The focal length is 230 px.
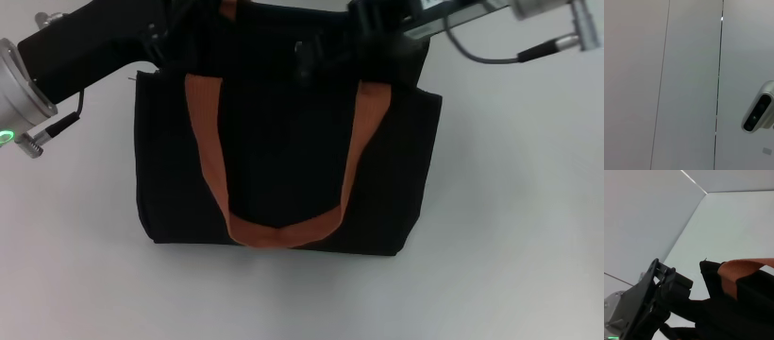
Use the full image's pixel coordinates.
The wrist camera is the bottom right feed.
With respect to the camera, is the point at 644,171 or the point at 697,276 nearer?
the point at 697,276

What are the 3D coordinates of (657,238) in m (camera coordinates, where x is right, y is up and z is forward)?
(-0.106, 0.057, 0.787)

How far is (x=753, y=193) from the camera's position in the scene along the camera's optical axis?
2.026 ft

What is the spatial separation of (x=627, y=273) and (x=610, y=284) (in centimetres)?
5.8

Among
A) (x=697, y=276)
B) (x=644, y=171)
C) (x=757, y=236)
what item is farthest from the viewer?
(x=644, y=171)

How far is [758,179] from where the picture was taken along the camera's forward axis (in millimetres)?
560

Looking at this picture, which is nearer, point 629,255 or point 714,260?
point 714,260

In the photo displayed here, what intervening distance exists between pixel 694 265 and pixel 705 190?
29.7cm

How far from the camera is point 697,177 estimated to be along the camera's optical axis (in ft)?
2.447

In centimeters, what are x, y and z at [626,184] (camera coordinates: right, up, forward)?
(-18.3, 20.9, 70.1)

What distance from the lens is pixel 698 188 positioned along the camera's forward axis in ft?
2.687

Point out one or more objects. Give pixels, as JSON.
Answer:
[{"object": "handle", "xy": [751, 266]}]

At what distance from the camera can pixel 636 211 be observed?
28.84 inches

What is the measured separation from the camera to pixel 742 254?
1.749ft

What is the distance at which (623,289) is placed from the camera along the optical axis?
0.770 m

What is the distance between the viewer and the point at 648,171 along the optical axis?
72.3 centimetres

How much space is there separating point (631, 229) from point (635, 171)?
174mm

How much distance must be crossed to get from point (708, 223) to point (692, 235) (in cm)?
7.0
